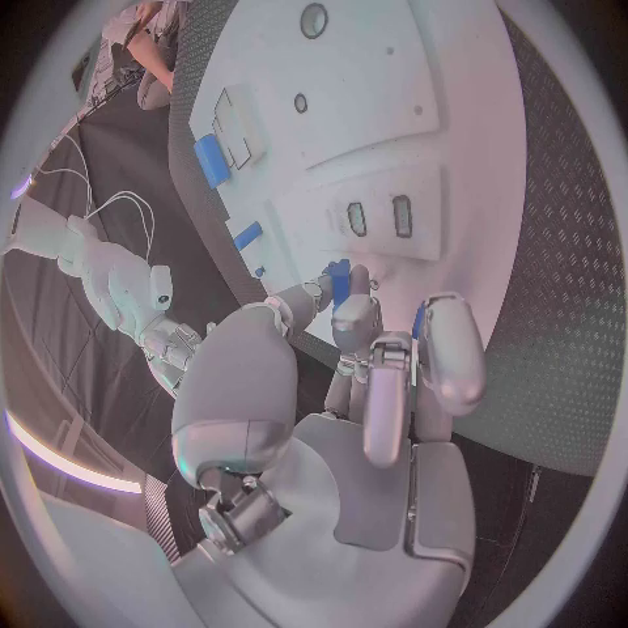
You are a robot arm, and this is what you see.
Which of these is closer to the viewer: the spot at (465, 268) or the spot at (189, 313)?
The spot at (465, 268)
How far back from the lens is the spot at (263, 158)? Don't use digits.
Sixteen centimetres
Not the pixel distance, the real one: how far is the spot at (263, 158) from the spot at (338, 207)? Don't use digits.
Ten centimetres
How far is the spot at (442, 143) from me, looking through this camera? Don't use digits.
Six centimetres
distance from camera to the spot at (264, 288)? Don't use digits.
Thirty-nine centimetres
